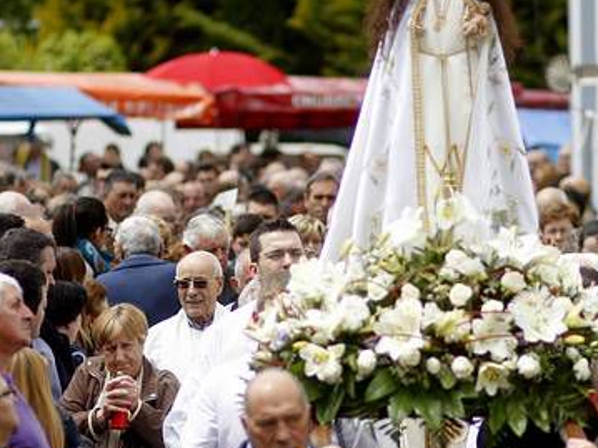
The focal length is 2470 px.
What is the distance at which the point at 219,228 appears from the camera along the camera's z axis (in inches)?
521

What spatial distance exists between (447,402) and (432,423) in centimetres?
13

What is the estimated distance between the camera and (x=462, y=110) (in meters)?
11.6

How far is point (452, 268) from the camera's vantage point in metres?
8.33

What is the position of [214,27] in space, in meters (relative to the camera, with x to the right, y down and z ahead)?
(-2.03, -4.71, 59.08)

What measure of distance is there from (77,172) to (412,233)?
22.0 meters

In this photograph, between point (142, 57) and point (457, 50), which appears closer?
point (457, 50)

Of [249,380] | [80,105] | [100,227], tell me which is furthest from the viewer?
[80,105]

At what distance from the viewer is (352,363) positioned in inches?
318

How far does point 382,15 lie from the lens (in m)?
11.7

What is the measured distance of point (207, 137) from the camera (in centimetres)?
5035

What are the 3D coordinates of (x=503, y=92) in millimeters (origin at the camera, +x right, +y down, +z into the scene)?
(970, -623, 11670)

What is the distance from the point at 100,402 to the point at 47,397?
4.66ft

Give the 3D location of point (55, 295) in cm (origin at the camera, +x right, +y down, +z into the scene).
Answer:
(-108, 32, 1102)

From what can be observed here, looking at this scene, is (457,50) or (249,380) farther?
(457,50)

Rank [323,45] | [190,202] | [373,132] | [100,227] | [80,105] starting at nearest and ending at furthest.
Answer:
1. [373,132]
2. [100,227]
3. [190,202]
4. [80,105]
5. [323,45]

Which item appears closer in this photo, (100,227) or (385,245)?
(385,245)

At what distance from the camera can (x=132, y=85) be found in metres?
30.6

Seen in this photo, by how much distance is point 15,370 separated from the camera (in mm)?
8612

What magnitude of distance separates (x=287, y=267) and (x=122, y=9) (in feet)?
162

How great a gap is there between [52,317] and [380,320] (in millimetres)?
3183

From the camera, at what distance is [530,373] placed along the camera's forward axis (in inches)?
318

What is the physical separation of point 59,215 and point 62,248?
1.62 meters
